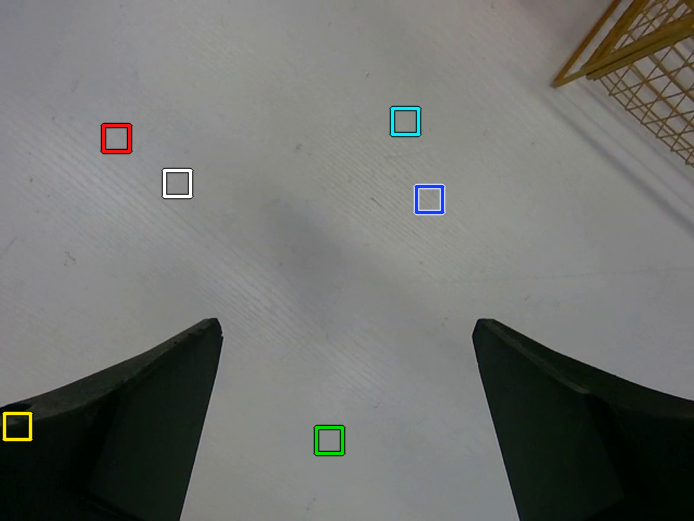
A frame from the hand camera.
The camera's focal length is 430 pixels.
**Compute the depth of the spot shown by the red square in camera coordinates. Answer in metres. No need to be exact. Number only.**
0.27

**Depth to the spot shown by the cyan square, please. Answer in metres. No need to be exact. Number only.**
0.28

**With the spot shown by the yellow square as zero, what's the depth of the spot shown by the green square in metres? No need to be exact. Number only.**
0.25

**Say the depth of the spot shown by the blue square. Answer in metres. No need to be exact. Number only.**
0.29

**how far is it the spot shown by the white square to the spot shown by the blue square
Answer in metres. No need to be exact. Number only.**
0.17

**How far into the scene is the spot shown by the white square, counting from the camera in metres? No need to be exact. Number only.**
0.28

